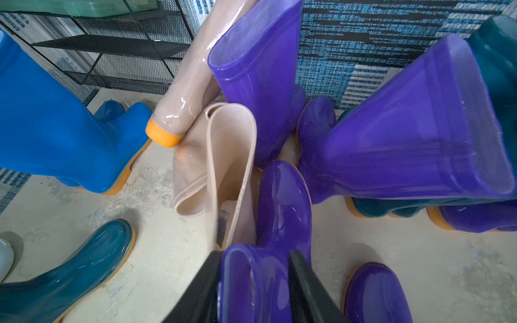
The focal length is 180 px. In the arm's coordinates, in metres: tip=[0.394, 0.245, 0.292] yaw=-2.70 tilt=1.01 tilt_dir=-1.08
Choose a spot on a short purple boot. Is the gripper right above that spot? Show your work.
Short purple boot: at (453, 218)
Going straight down, the gripper lands at: (267, 273)
Gap right in the picture ≈ 0.320 m
Gap up in the picture ≈ 0.078 m
Picture right, in the arm's axes = (cos(yaw), sin(yaw)) = (cos(-2.70), sin(-2.70)) = (-0.904, -0.427)
Picture up, in the arm's axes = (-sin(yaw), cos(yaw)) = (0.427, -0.904)
Move = gap right · picture right + gap up · picture up = 0.320 · (-0.904, -0.427) + 0.078 · (0.427, -0.904) = (-0.256, -0.207) m
Target = tip + move = (0.394, 0.245) + (-0.256, -0.207) = (0.138, 0.038) m
Distance to move = √((-0.256)² + (-0.207)²) = 0.329 m
Lined up (within 0.02 m)? 0.329 ≥ 0.02, so no
